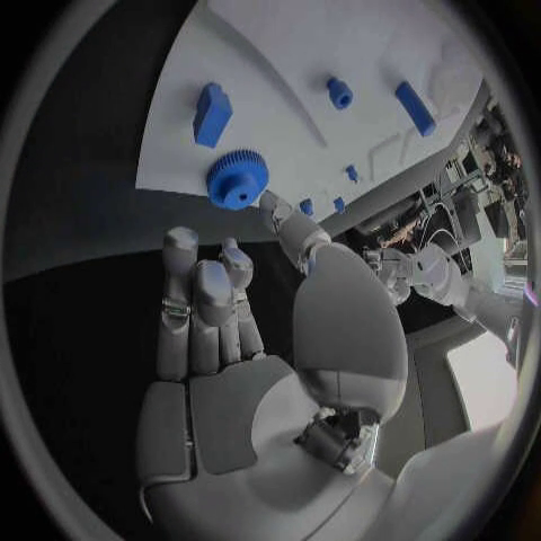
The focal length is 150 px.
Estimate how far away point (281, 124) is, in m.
0.099
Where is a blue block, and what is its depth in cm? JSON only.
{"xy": [212, 114], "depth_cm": 5.5}
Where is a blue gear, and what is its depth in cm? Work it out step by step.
Pixel: (237, 179)
Edges: (237, 150), (237, 209)
Span in the image = 209 - 150 = 59 px
Physical span ≈ 4.7 cm
Distance from the camera = focal length · physical span / span in the image = 150 · 4.7 / 59 = 11.9 cm
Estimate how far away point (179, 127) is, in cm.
7.2
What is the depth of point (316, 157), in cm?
14.8
